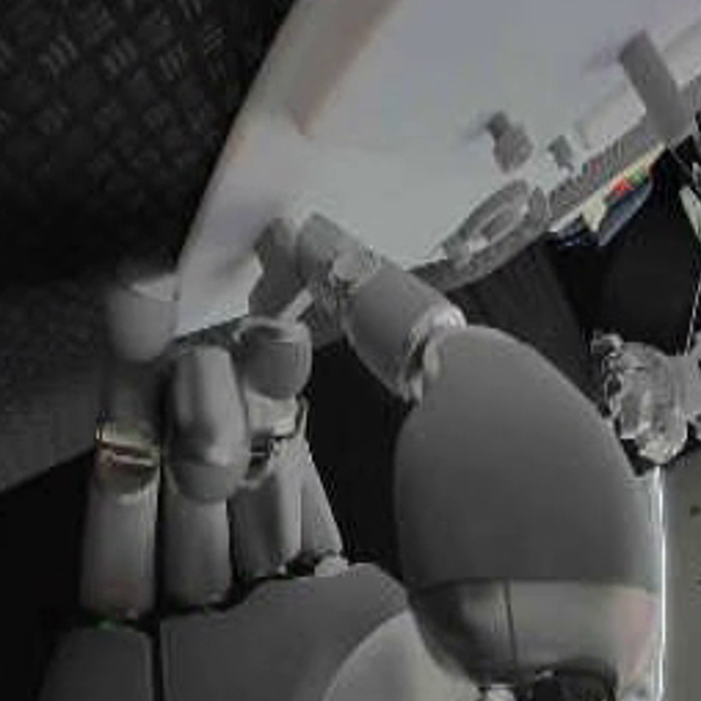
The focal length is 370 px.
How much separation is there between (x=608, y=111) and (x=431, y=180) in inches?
5.65

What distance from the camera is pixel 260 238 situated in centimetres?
12.8

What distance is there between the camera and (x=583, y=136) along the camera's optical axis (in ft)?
0.73

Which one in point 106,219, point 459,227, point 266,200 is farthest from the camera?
point 459,227

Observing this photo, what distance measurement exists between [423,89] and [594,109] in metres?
0.19

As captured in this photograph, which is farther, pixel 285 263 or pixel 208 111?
pixel 285 263

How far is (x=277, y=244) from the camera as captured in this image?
0.396 ft

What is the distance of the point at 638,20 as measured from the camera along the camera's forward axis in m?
0.09

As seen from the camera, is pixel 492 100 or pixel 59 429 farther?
pixel 59 429

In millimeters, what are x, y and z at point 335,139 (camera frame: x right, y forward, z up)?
(-3, 78, 38)

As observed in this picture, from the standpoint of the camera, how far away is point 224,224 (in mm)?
108

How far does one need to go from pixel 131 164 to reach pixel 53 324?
0.194 feet

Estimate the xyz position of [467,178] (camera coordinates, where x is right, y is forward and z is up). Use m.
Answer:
(0.064, 0.189, 0.075)

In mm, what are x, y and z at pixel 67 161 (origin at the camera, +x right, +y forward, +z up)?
(-60, 62, 33)

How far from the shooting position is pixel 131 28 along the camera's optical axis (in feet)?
0.16

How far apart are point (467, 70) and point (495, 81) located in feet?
0.05

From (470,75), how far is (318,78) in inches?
1.67

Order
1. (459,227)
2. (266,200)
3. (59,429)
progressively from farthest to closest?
(459,227) > (59,429) > (266,200)

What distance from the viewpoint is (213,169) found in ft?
0.30

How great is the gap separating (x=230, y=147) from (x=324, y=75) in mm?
32

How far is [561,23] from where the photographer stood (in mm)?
76

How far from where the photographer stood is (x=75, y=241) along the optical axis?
0.08 meters

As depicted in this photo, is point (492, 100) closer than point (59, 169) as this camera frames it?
No
